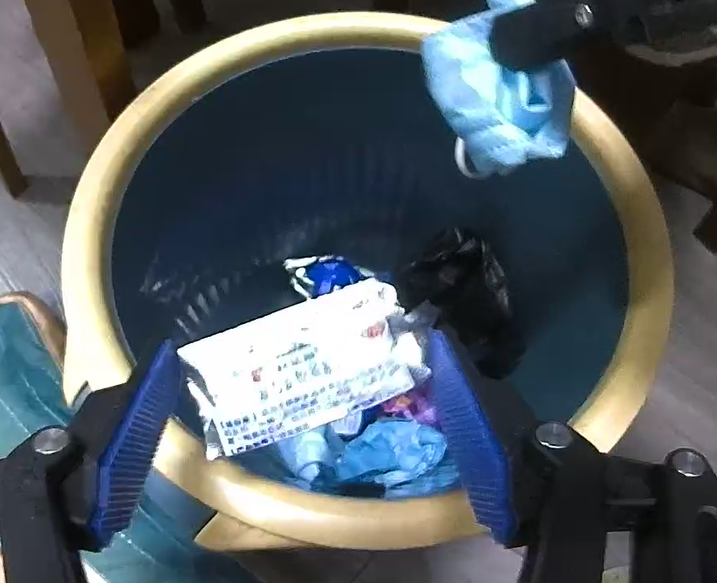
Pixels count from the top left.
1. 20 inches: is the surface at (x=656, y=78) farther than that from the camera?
no
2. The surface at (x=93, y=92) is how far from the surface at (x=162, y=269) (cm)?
10.0
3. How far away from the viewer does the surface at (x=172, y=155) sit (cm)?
23.0
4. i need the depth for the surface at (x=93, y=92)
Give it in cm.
20.9
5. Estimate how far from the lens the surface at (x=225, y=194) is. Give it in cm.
28.9
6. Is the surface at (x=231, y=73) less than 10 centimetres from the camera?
no
